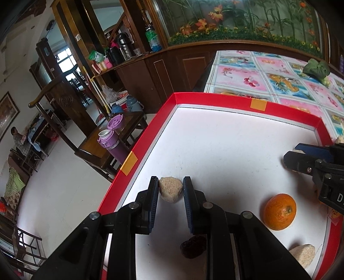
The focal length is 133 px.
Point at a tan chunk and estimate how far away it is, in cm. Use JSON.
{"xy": [171, 189], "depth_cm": 11.7}
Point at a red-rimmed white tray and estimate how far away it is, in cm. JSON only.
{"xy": [215, 101], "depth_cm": 18.7}
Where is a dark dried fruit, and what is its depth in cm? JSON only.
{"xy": [193, 246], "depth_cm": 7.9}
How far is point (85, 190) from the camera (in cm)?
116.1
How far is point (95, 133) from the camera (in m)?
0.830
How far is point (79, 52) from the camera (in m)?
1.181
